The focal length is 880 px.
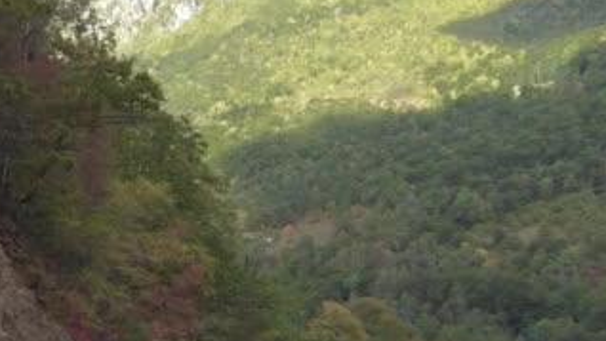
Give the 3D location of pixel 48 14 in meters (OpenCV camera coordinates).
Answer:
(-4.19, -2.57, 14.64)

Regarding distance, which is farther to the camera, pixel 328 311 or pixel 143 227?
pixel 328 311

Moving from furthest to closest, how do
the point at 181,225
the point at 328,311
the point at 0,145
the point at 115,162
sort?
the point at 328,311
the point at 181,225
the point at 115,162
the point at 0,145

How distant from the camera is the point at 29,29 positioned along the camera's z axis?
663 inches

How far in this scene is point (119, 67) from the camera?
18.5m

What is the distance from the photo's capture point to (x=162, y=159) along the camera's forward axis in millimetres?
27466

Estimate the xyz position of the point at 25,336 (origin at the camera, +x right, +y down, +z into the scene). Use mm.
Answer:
(-4703, 2808, 14713)

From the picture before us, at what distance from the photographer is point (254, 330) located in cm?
2753

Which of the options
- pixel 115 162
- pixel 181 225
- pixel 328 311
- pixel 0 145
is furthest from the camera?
pixel 328 311

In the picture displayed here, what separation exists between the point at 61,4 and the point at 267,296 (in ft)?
47.2

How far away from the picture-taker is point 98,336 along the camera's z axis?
56.5ft

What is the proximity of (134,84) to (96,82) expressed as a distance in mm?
1612

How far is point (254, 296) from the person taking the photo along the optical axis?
95.7 ft

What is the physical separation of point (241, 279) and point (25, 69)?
1397 centimetres

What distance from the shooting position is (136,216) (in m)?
22.1

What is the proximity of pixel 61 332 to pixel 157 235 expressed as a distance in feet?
22.7

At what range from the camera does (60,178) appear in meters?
17.0

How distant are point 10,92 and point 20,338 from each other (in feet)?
13.3

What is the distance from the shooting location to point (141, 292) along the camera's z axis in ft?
67.5

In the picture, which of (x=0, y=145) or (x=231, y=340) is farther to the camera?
(x=231, y=340)

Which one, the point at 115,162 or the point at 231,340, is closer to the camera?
the point at 115,162

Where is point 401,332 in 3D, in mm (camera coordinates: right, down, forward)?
(8168, 13515, 73342)

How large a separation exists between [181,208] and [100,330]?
11.0 metres
